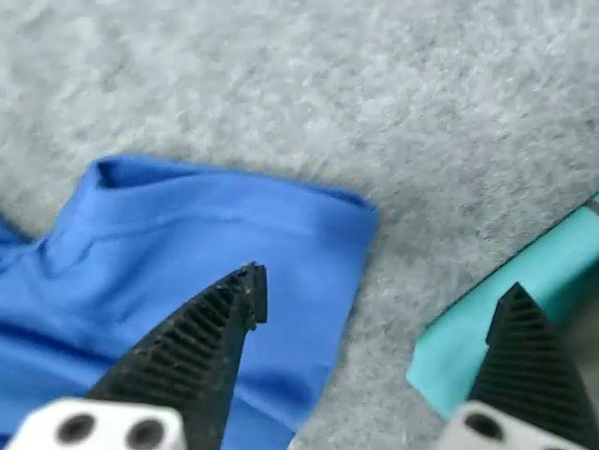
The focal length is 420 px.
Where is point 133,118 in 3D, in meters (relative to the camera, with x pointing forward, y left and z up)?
(0.140, 0.053, 0.033)

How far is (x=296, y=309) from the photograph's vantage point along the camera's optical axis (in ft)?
0.57

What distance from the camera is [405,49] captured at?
0.12 metres

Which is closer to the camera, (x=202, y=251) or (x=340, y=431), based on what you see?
(x=202, y=251)

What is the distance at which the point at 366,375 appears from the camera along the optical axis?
0.631 ft

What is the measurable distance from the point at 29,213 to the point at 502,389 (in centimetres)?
16.3

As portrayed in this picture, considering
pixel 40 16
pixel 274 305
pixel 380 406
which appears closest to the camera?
pixel 40 16

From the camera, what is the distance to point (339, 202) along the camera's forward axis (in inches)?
5.77

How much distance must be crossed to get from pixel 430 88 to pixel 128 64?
9.3 cm

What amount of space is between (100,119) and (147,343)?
0.08 meters

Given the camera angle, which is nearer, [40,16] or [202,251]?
[40,16]

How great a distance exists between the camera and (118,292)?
0.17m

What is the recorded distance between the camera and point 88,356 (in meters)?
0.18

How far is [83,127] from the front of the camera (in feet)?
0.47

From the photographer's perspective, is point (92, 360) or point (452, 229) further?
point (92, 360)

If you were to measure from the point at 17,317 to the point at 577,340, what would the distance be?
203mm

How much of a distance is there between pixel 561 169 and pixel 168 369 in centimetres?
13.4

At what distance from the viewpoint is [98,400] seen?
0.08 meters

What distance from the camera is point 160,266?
164 mm

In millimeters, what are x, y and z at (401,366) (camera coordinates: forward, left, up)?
(188, -47, -65)

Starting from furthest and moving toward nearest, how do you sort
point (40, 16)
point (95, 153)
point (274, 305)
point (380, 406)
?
point (380, 406)
point (274, 305)
point (95, 153)
point (40, 16)

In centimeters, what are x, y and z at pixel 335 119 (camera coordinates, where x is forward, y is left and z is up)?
(13.6, -1.3, 3.2)

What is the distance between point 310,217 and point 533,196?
0.251 ft
